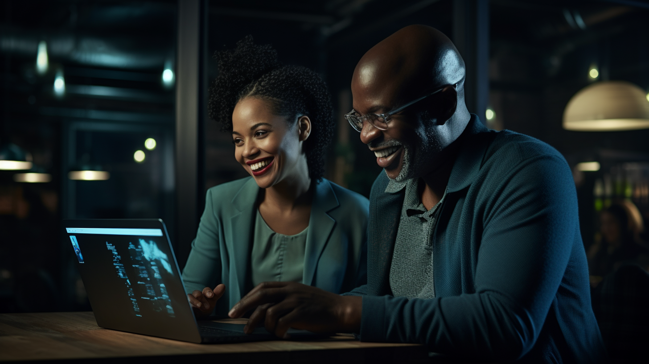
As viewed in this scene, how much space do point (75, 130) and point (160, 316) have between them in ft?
29.6

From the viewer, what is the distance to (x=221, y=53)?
85.0 inches

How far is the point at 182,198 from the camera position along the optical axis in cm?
204

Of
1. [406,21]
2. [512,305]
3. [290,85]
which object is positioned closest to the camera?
[512,305]

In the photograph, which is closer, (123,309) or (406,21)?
(123,309)

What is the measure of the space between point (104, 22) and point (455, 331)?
6251 millimetres

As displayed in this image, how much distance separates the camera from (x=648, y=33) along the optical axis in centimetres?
665

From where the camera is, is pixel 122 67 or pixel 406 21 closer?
pixel 406 21

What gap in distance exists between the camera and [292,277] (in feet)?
6.28

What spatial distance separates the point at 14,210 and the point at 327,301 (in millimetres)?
8866

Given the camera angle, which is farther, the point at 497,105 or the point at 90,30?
the point at 497,105

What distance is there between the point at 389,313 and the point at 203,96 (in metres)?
1.19

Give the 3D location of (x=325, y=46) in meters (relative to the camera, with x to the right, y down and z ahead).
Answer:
(0.01, -1.67, 7.16)

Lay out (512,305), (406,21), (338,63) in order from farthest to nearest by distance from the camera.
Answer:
(338,63)
(406,21)
(512,305)

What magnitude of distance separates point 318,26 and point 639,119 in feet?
12.2

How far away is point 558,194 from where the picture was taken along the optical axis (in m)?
1.22

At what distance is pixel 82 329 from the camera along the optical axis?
4.39 ft

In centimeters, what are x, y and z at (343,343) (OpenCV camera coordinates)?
(4, 32, 114)

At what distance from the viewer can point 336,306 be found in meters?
1.15

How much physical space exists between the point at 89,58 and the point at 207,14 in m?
6.14

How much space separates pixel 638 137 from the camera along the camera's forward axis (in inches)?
291

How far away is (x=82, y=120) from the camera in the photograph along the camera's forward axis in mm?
9281

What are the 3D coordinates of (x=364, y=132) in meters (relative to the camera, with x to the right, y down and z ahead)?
(0.10, -0.12, 1.43)
